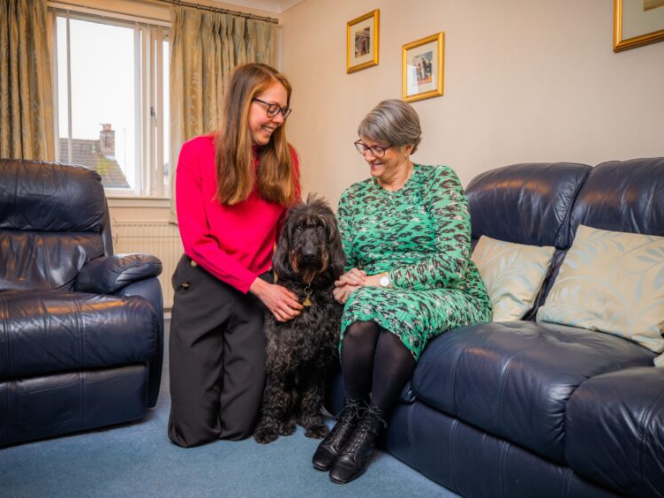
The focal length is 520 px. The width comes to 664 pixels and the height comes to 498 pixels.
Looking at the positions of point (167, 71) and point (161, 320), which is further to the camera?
point (167, 71)

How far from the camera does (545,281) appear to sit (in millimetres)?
2035

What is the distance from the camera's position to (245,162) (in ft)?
6.14

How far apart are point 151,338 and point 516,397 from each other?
54.8 inches

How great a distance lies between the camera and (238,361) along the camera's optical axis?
6.52 ft

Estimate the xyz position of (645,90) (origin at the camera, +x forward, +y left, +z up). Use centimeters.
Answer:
(218, -129, 65)

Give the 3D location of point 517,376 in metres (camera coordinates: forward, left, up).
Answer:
(1.36, -0.48, -0.33)

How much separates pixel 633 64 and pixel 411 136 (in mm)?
1051

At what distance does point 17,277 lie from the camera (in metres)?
2.50

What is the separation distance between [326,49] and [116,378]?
3.18 metres

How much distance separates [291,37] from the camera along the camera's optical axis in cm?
473

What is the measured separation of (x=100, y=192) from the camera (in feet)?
9.32

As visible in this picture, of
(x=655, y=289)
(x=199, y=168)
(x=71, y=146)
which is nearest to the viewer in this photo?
(x=655, y=289)

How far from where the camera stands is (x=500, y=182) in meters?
2.32

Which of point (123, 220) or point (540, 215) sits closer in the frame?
point (540, 215)

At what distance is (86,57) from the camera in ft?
13.9

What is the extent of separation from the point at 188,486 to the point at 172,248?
3.05m

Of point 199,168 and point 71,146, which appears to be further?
point 71,146

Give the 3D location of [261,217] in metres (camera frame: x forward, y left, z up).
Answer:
(1.99, 0.27, 0.12)

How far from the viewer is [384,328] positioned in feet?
5.43

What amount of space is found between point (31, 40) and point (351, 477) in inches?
152

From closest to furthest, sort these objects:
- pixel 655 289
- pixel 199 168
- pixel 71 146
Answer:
pixel 655 289 < pixel 199 168 < pixel 71 146

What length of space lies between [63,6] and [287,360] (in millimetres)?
3640
